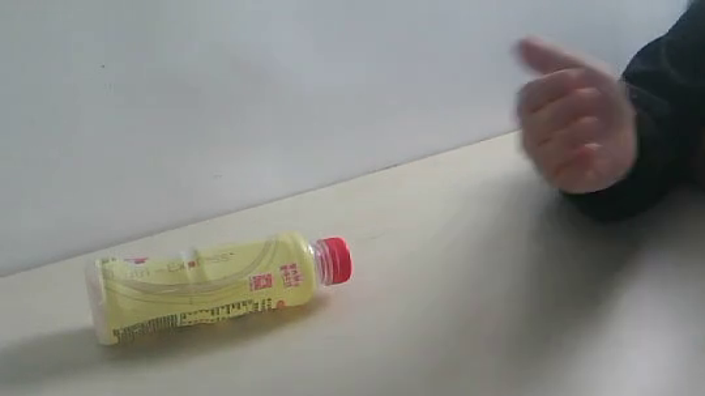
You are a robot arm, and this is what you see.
Prompt: distance from camera to the yellow bottle, in centimetres? Digits only.
Response: 48.1

Prompt: real length of the yellow bottle, in centimetres? Digits only.
Response: 19.8

Prompt: Is the yellow bottle small enough across to fit a 4 cm opening?
Response: No

